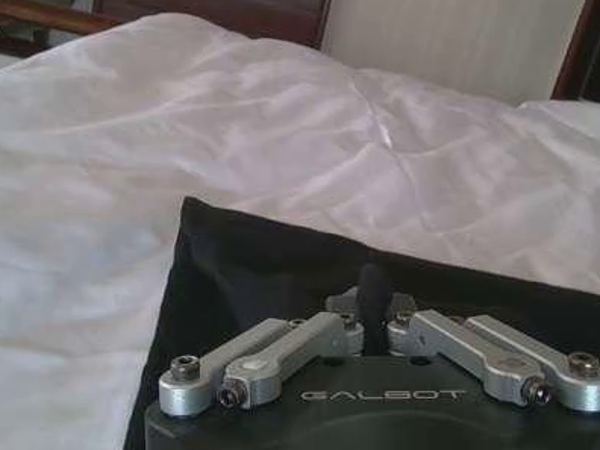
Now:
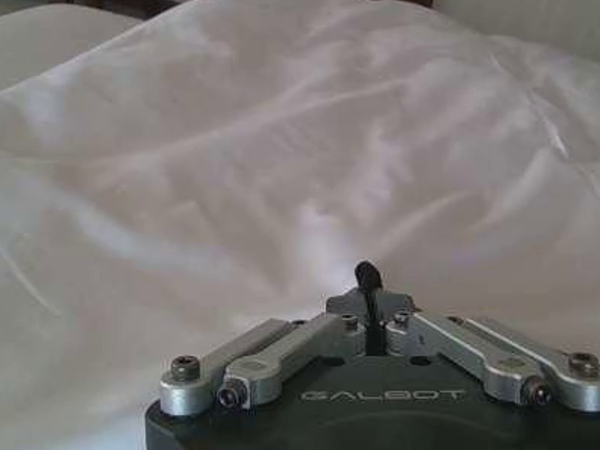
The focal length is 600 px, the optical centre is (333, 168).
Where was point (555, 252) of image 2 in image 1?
[356, 199]
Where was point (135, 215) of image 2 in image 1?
[38, 166]
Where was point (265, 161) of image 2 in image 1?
[139, 142]
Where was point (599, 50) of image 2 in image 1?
[474, 86]
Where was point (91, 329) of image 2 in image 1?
[11, 215]
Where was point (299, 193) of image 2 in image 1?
[164, 162]
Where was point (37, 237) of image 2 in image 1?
out of view
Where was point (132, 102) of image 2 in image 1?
[33, 105]
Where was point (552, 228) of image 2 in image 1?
[360, 187]
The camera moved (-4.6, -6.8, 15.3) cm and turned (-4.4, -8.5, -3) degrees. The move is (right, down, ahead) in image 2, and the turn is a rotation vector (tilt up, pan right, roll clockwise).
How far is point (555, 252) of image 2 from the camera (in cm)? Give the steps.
In image 1: (356, 199)
Lens distortion: small
With the camera's turn undone = (356, 199) rotated by (4.4, 8.5, 3) degrees = (446, 157)
Shift in x = 446 - 555 = -109 px
Pixels from centre = 446 - 333 = 113 px
Depth = (focal length * move right - pixels from centre * move ahead) / shift = (600 * (-4.6) - 113 * 15.3) / (-109) = (-2760 - 1728.9) / (-109) = -4488.9 / (-109) = 41.2 cm
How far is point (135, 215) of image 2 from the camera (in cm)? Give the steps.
In image 1: (38, 166)
Lens distortion: small
With the camera's turn undone = (38, 166) rotated by (4.4, 8.5, 3) degrees = (142, 109)
Shift in y = 109 - 215 = -106 px
Pixels from centre = 109 - 168 = -59 px
Depth = (focal length * move down - pixels from centre * move ahead) / shift = (600 * (-6.8) - (-59) * 15.3) / (-106) = (-4080 - (-902.7)) / (-106) = -3177.3 / (-106) = 30.0 cm
